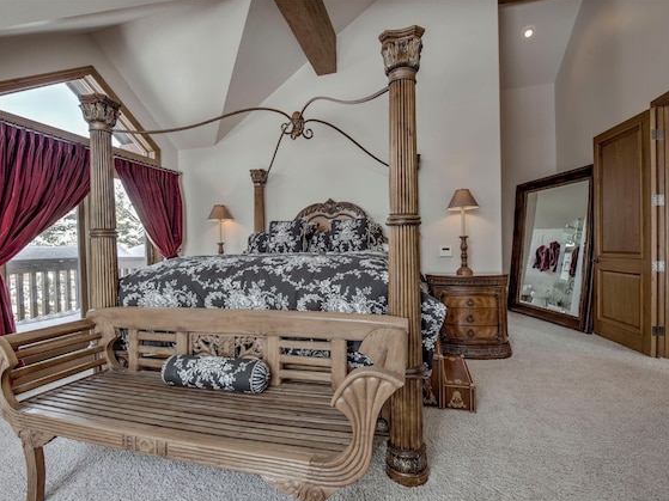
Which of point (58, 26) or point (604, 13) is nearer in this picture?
point (58, 26)

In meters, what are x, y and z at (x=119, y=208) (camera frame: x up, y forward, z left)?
(0.48, 3.70, 2.49)

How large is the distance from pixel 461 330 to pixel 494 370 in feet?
1.39

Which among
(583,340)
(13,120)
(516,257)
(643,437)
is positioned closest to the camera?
(643,437)

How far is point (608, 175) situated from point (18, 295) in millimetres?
5732

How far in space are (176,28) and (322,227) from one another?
8.04 ft

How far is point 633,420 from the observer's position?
1.93 m

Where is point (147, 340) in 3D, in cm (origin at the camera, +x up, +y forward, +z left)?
(-50, 180, 105)

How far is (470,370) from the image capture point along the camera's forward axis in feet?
8.92

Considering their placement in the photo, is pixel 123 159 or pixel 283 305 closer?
pixel 283 305

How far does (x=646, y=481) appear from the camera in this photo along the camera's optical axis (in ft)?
4.76

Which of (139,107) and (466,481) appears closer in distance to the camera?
(466,481)

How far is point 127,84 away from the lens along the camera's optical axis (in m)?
3.70

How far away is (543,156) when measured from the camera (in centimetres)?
478

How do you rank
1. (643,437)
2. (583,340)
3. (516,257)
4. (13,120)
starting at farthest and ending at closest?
(516,257), (583,340), (13,120), (643,437)

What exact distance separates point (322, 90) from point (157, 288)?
323cm

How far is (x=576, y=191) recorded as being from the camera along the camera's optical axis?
4.02 meters

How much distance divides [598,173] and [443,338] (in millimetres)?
2446

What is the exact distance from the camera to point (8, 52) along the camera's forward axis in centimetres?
253

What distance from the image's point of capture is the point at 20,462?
162cm

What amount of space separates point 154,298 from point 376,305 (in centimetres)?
124

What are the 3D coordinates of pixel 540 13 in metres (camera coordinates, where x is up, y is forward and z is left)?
(2.95, 4.17, -2.56)

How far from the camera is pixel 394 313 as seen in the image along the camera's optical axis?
1.45 meters
